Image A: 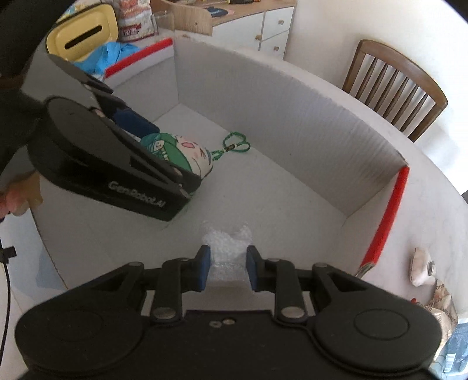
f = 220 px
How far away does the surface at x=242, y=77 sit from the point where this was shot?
About 192 mm from the camera.
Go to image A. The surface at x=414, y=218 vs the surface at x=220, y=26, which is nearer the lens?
The surface at x=414, y=218 is closer to the camera.
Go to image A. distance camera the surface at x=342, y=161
I'd say 176 mm.
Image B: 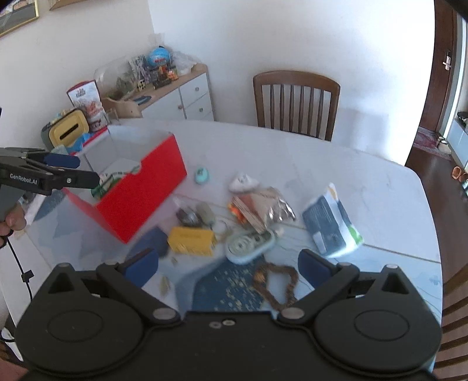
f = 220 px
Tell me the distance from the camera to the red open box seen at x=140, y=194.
That's 371 mm.
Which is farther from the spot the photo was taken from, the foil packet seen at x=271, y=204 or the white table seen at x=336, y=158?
My answer is the white table.
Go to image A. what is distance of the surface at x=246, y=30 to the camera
About 536 mm from the camera.
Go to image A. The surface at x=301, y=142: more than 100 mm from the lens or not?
yes
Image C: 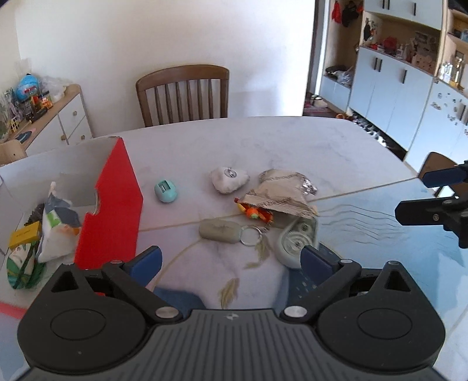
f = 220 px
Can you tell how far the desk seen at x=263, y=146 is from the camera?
Roughly 418 mm from the viewpoint.
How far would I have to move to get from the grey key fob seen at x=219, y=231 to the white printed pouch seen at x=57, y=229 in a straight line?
Around 186 mm, point to point.
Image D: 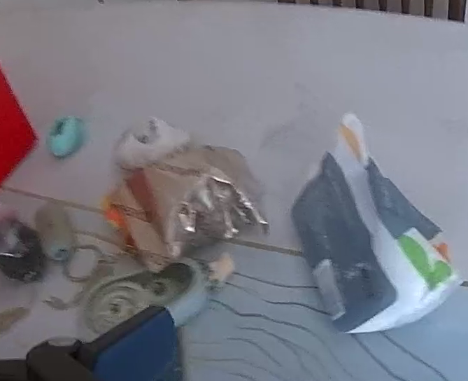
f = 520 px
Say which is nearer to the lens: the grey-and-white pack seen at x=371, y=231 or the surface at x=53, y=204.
The grey-and-white pack seen at x=371, y=231 is nearer the lens.
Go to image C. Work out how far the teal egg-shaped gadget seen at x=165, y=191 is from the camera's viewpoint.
298 mm or so.
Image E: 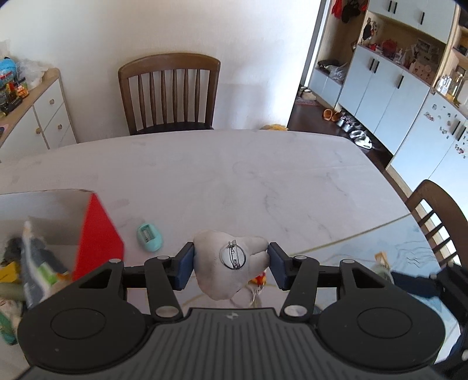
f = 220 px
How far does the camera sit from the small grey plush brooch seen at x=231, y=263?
129 mm or so.
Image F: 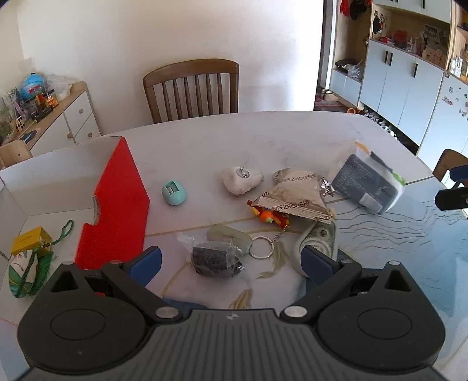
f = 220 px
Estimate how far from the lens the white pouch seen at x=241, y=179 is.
Close to 286 mm.
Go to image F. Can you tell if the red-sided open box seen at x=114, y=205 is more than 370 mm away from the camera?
no
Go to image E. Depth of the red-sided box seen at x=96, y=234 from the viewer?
Roughly 176 mm.
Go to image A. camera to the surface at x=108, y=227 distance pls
That's 207 mm.
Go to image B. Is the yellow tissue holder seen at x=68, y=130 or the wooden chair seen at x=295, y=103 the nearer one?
The yellow tissue holder is in front.
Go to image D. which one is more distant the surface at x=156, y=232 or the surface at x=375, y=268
It would be the surface at x=156, y=232.
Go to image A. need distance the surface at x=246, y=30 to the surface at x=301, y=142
Close to 587 mm.
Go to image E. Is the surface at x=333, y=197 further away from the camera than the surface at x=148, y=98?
no
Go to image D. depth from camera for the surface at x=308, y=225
Somewhere near 292 mm.
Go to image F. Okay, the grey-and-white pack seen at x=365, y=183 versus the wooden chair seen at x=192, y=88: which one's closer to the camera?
The grey-and-white pack sits closer.
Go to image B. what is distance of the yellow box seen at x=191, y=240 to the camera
It's roughly 325 mm from the lens.
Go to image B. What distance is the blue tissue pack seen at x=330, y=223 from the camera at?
Around 301 mm.
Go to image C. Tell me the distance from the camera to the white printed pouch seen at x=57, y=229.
Estimated at 172 mm.
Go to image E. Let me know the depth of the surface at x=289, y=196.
Depth: 358 mm.
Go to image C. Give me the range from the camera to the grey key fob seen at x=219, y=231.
It's 254 mm away.
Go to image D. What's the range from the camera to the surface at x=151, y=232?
304 mm.
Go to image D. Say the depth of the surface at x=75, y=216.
Around 375 mm.
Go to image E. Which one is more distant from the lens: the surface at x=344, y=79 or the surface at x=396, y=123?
That's the surface at x=344, y=79.
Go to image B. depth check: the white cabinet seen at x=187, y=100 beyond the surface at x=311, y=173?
yes
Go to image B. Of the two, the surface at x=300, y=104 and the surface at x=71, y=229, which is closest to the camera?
That's the surface at x=71, y=229.
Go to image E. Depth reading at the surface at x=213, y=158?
The depth is 395 mm.
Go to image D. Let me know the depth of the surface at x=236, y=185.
About 307 mm.
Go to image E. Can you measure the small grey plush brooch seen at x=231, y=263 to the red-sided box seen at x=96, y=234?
It's about 135 mm.
